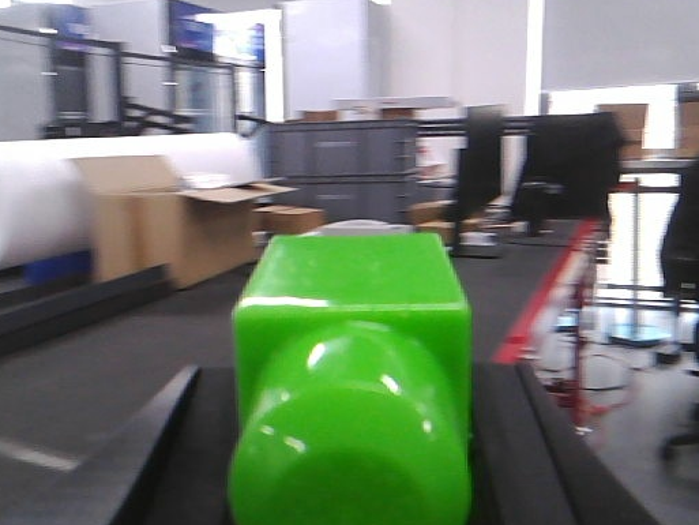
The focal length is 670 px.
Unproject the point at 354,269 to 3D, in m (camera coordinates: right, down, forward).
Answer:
(0.001, 0.001, 0.111)

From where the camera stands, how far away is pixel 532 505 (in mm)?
87

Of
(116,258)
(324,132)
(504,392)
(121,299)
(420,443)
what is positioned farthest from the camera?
(324,132)

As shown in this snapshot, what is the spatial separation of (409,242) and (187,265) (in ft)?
5.31

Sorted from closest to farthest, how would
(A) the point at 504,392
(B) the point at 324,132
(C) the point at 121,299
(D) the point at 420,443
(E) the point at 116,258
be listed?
(D) the point at 420,443 < (A) the point at 504,392 < (C) the point at 121,299 < (E) the point at 116,258 < (B) the point at 324,132

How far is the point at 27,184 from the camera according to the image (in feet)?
5.20

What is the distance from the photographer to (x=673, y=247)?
234.9 cm

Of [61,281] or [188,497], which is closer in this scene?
[188,497]

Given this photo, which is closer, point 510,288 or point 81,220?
point 510,288

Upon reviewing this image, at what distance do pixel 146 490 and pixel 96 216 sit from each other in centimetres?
169.4

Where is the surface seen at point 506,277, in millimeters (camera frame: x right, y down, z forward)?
(384, 36, 1660)

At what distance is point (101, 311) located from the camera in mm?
1476

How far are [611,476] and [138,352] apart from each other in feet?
4.07

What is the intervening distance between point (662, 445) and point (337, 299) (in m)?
2.53

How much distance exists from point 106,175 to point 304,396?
1.81 m

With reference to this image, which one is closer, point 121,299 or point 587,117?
point 121,299

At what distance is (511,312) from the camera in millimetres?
1341

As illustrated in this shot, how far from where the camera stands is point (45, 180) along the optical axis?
162.8 centimetres

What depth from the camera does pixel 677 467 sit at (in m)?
2.23

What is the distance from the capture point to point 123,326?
1.43 m

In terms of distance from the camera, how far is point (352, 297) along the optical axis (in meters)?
0.10

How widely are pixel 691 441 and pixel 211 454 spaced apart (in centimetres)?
248.5

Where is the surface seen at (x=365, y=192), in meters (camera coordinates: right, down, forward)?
(0.062, -0.264, 2.538)
